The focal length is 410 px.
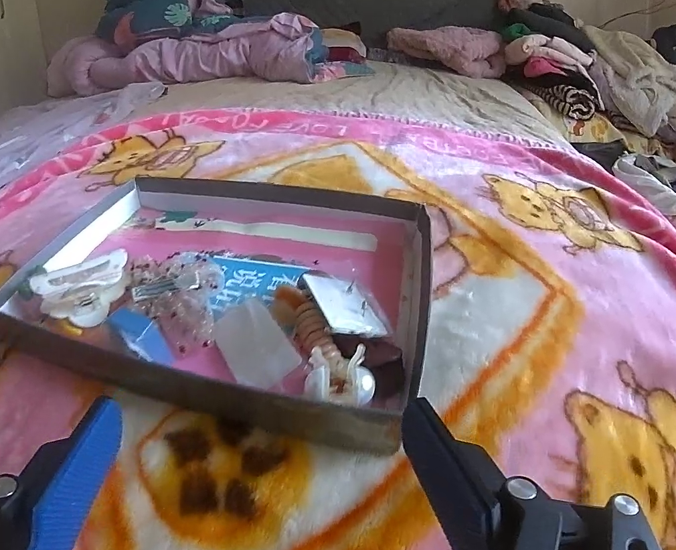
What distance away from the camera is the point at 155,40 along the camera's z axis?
3.875ft

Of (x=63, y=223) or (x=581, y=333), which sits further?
(x=63, y=223)

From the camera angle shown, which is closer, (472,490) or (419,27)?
(472,490)

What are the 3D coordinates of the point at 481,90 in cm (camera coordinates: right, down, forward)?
(47.4, -57.4, 115.6)

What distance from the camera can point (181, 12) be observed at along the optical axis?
117.9 centimetres

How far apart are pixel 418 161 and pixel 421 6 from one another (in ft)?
5.03

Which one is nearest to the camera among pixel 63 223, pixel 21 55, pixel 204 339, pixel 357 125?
pixel 204 339

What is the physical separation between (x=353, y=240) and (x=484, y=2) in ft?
6.07

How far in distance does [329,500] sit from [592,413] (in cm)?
18.0

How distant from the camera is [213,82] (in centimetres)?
118.4

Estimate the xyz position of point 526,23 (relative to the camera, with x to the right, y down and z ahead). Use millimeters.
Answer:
(830, -1026, 1342)

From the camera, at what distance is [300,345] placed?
238 millimetres

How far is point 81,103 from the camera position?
101.6 cm

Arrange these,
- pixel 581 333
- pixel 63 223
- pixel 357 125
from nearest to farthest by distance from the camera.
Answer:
pixel 581 333
pixel 63 223
pixel 357 125

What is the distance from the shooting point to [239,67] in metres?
1.21

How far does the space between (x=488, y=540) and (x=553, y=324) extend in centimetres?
26.6

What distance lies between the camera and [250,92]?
40.32 inches

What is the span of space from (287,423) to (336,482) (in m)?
0.04

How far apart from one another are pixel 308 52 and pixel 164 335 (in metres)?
1.09

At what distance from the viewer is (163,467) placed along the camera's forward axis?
185 millimetres

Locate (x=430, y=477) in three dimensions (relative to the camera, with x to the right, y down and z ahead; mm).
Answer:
(25, 49, 92)

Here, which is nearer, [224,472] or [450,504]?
[450,504]

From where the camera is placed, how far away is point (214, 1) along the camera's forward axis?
4.143 feet
